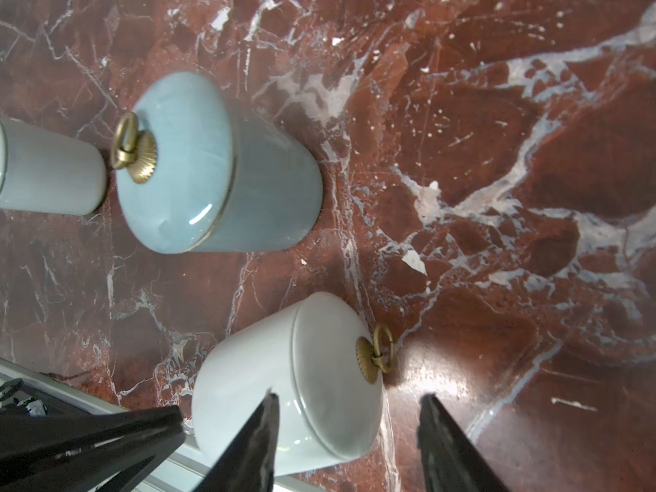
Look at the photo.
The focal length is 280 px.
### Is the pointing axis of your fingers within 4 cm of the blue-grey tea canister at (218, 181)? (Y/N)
N

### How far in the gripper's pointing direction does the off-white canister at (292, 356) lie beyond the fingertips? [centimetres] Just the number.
2.3

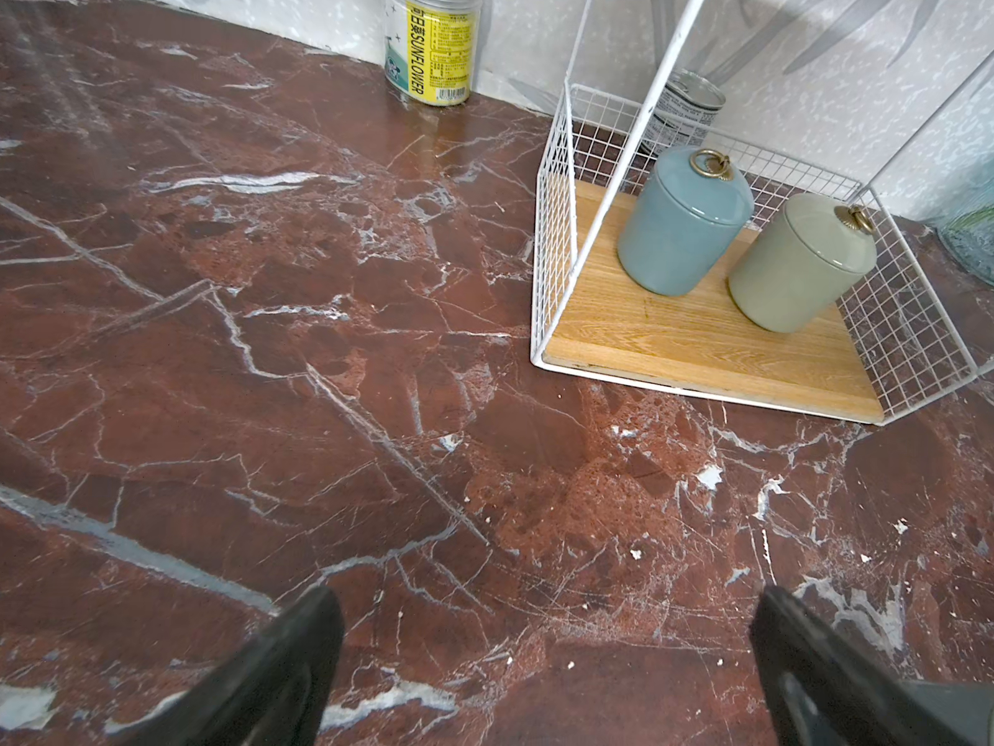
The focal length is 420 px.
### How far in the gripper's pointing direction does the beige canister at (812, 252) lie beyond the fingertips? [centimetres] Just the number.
23.1

